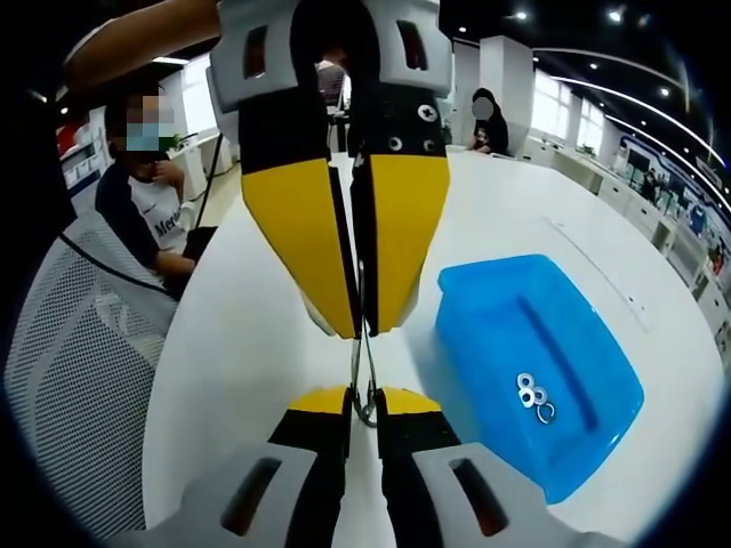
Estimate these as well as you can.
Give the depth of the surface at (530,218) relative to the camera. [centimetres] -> 35.0 centimetres
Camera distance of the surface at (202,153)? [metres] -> 2.812 metres
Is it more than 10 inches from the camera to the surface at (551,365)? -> No
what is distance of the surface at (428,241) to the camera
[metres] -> 0.059 metres
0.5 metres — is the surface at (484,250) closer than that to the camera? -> Yes
